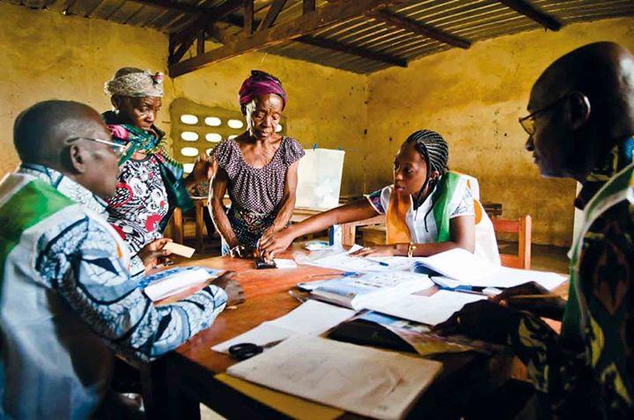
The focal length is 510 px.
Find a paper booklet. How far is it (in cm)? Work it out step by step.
Location: (482, 271)
Edge pixels: (415, 261), (563, 282)
Span in pixels = sqrt((563 - 415)**2 + (282 - 261)**2) = 149 px
True span ~ 44.3 cm
Depth = focal length * true span / span in pixels = 510 * 44.3 / 149 = 151.6 cm
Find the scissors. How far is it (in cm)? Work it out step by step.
Location: (249, 350)
Edge pixels: (229, 353), (283, 340)
Span in pixels = sqrt((283 - 229)**2 + (353 - 340)**2) = 56 px
True span ~ 10.8 cm
Depth = focal length * true span / span in pixels = 510 * 10.8 / 56 = 98.4 cm
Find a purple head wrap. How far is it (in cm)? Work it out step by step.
Location: (260, 88)
Edge pixels: (238, 92), (281, 84)
Span in pixels = sqrt((281 - 238)**2 + (92 - 84)**2) = 44 px
True span ~ 17.4 cm
Depth = focal length * true span / span in pixels = 510 * 17.4 / 44 = 201.7 cm
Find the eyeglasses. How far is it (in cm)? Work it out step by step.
Location: (114, 144)
Edge pixels: (70, 138), (129, 148)
Span in pixels = sqrt((129 - 70)**2 + (148 - 138)**2) = 60 px
True span ~ 13.7 cm
Depth = focal length * true span / span in pixels = 510 * 13.7 / 60 = 116.5 cm
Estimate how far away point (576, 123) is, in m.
0.94
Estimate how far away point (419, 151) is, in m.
1.94
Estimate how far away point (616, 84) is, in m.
0.91
